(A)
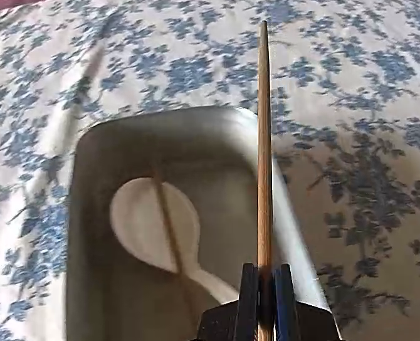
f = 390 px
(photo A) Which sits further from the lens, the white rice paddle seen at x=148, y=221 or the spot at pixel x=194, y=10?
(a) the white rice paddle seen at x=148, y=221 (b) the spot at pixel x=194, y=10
(b) the spot at pixel x=194, y=10
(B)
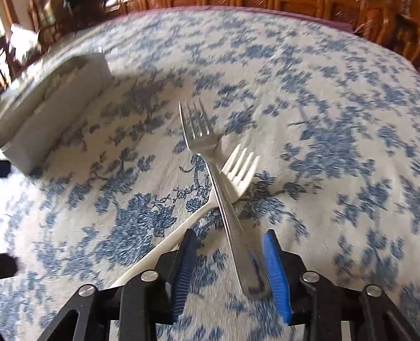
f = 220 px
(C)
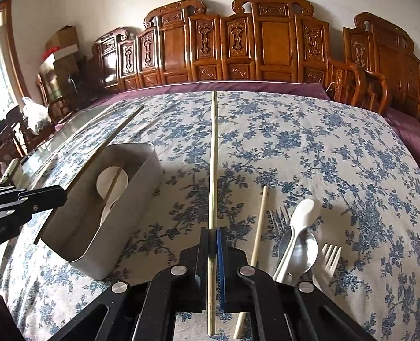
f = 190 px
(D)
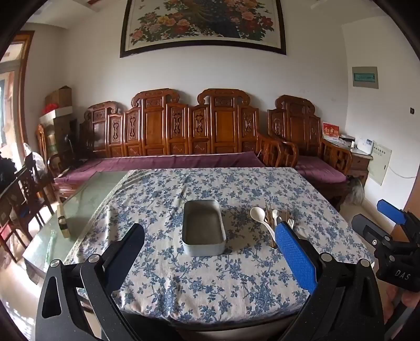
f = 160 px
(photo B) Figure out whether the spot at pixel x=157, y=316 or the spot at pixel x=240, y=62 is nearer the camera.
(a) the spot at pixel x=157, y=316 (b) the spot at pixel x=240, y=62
(a) the spot at pixel x=157, y=316
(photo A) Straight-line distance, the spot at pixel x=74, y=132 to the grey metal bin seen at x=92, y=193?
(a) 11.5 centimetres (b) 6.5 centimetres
(a) 11.5 centimetres
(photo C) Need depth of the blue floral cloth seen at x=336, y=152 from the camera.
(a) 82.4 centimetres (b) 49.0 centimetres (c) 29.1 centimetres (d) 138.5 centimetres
(c) 29.1 centimetres
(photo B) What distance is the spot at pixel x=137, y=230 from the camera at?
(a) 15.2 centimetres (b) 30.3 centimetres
(a) 15.2 centimetres
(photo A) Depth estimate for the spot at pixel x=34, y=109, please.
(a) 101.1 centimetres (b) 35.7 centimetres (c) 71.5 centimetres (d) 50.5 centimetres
(b) 35.7 centimetres
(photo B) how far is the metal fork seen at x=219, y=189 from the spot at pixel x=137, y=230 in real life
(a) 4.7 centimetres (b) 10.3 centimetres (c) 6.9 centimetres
(c) 6.9 centimetres
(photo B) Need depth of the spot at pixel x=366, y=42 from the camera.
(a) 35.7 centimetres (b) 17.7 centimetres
(a) 35.7 centimetres
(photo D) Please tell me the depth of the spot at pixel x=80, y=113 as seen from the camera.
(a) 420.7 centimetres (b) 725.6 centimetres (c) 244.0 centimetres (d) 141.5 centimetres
(d) 141.5 centimetres
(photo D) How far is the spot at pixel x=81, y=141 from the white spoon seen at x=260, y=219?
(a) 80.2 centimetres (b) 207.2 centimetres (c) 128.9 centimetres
(b) 207.2 centimetres
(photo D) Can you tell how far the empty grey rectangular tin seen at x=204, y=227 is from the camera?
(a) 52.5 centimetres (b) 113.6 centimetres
(a) 52.5 centimetres
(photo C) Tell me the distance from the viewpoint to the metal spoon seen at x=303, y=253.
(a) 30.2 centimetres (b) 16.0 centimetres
(b) 16.0 centimetres
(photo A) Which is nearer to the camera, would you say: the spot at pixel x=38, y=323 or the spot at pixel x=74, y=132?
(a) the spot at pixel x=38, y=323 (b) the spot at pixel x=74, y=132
(a) the spot at pixel x=38, y=323
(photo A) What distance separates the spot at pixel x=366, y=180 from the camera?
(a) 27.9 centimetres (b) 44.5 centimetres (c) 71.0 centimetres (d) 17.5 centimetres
(a) 27.9 centimetres
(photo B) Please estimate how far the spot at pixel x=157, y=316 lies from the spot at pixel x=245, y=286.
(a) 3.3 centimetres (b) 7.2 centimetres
(b) 7.2 centimetres
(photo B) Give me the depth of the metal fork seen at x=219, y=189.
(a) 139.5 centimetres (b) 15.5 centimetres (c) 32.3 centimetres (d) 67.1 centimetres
(b) 15.5 centimetres
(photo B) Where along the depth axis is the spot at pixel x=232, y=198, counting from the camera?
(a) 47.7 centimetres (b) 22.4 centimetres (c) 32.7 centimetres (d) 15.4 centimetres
(d) 15.4 centimetres
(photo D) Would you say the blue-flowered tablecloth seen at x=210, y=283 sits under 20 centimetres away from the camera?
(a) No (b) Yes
(a) No
